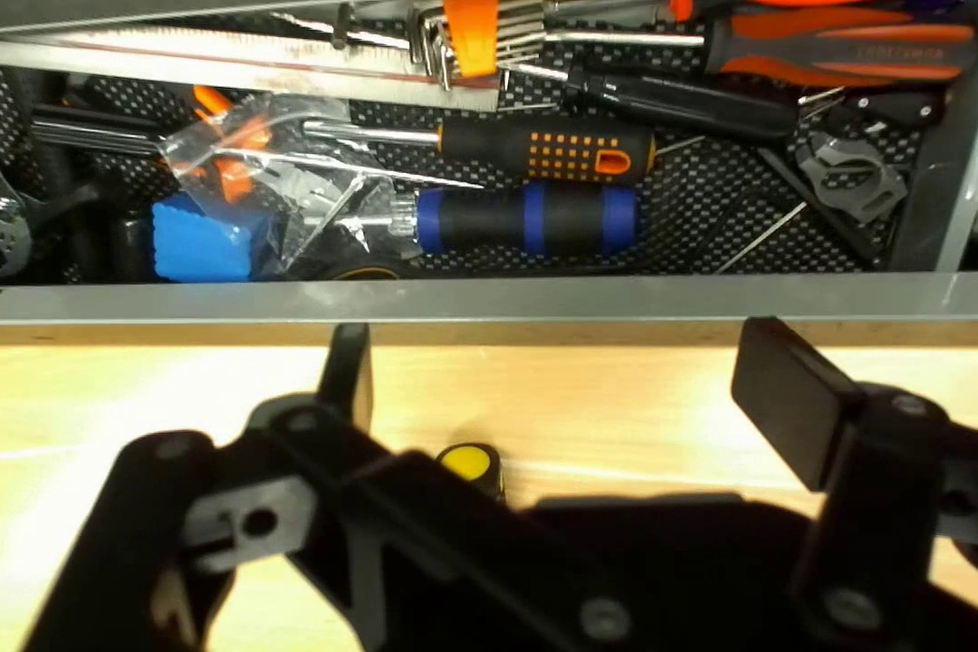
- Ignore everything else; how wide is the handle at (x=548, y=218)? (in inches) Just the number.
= 1.5
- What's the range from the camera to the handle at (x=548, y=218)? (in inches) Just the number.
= 15.3
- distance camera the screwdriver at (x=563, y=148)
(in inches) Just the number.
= 14.8
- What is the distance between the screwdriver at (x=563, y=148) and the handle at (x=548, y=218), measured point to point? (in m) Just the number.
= 0.040
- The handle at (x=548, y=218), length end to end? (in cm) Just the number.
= 13.0
